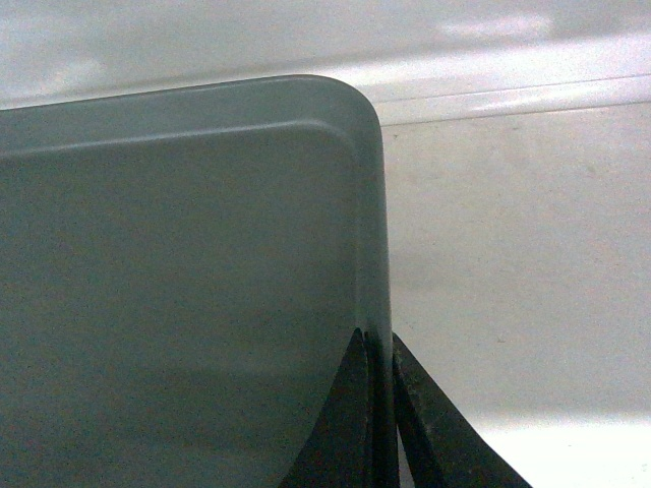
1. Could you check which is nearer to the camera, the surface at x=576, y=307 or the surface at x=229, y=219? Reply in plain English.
Checking the surface at x=576, y=307 against the surface at x=229, y=219, the one with less depth is the surface at x=229, y=219.
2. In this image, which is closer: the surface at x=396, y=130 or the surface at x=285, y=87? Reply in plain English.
In this photo, of the surface at x=396, y=130 and the surface at x=285, y=87, the one closer to the camera is the surface at x=285, y=87.
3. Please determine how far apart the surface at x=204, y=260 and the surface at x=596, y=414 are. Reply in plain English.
distance from the surface at x=204, y=260 to the surface at x=596, y=414 is roughly 16.3 centimetres
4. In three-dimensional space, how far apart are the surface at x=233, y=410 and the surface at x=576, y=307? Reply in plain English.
Between the surface at x=233, y=410 and the surface at x=576, y=307, the distance is 16.8 centimetres.
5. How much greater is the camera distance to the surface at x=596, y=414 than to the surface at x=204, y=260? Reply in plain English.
The surface at x=596, y=414 is farther from the camera than the surface at x=204, y=260 by 3.6 centimetres.
